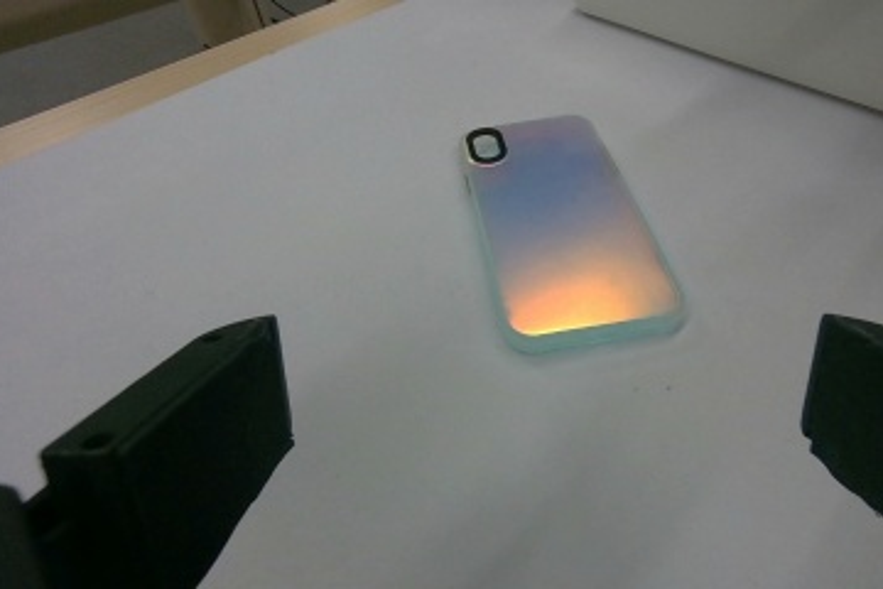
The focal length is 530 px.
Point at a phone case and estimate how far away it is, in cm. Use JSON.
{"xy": [584, 283], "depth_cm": 22.9}
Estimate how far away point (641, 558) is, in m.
0.16
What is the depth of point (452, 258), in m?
0.24
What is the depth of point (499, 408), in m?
0.19
